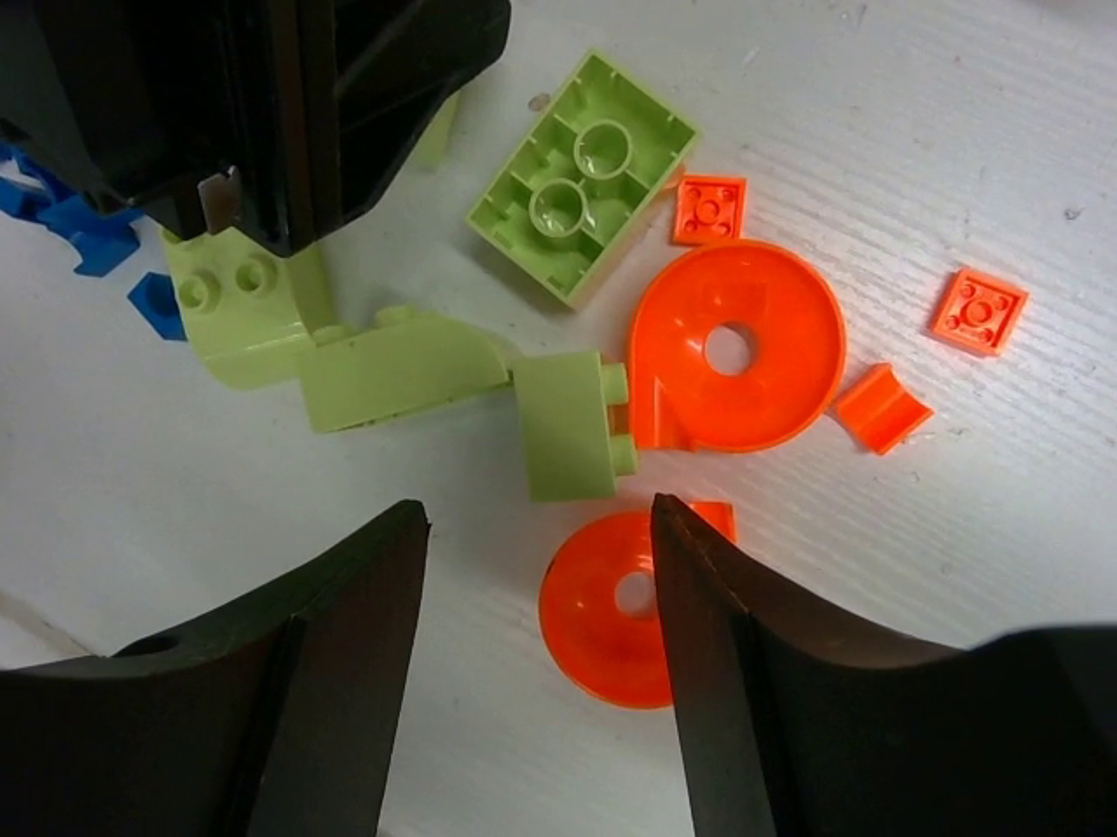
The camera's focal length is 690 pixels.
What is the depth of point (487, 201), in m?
0.156
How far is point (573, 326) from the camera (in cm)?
17.8
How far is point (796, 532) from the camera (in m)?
0.174
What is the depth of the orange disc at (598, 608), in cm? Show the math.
Physical size ≈ 4.4 cm
Opposite edges: (589, 523), (610, 703)
Apparent size = √((610 - 589)² + (703 - 523)²) = 181 px
Depth = focal length × physical size / apparent size = 690 × 4.4 / 181 = 16.8 cm
